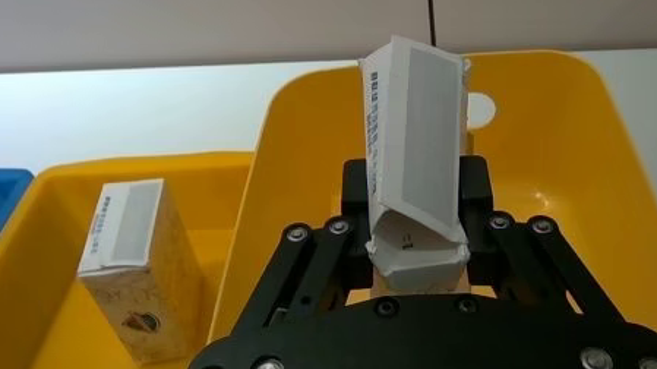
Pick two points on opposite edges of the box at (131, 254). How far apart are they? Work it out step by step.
Real span: about 11.1 cm
Edge pixels: (107, 185), (169, 357)
Span in pixels = sqrt((169 - 107)^2 + (357 - 185)^2) = 183 px
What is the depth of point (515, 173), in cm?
42.5
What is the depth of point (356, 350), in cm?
11.0
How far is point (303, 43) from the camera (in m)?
0.58
